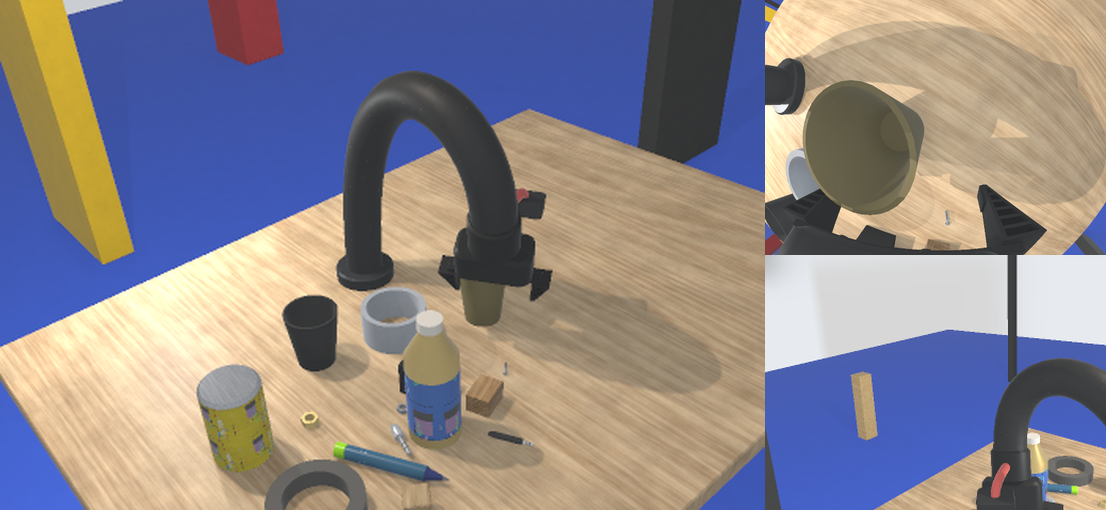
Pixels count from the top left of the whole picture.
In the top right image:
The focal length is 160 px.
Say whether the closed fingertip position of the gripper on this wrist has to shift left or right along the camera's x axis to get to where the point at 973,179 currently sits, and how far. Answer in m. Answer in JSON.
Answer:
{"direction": "right", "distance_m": 0.062}

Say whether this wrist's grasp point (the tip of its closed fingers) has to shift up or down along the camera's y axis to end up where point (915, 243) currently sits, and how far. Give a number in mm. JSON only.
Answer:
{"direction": "down", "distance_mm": 123}

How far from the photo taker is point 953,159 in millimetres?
168

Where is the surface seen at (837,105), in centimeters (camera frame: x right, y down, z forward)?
(-6.1, -1.4, 8.7)

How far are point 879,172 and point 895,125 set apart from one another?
0.195 ft

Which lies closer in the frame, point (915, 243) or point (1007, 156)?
point (1007, 156)

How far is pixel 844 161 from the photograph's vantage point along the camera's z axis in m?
0.104

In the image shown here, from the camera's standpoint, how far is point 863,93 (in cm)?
8.6

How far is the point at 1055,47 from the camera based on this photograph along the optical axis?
144mm

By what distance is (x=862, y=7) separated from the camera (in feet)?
0.513

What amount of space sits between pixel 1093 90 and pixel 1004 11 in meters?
0.167

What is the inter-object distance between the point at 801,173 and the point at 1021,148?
289 mm

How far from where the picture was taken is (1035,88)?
153mm

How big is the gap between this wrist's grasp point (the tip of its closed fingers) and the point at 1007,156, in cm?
11.7

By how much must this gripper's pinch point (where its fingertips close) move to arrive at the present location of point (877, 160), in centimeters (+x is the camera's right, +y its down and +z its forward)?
(-3.3, -1.4, 3.3)

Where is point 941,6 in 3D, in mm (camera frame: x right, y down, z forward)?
(7, -144, 151)

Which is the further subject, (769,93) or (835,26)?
(835,26)

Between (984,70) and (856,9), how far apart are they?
18.9 centimetres

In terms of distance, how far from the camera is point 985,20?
5.86 inches

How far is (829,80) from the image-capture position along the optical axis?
0.170 m

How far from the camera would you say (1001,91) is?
0.157m

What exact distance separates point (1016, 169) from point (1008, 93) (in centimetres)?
8.7

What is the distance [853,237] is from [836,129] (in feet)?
0.705

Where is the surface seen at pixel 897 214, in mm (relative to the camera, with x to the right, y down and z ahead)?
(-50, 114, 182)
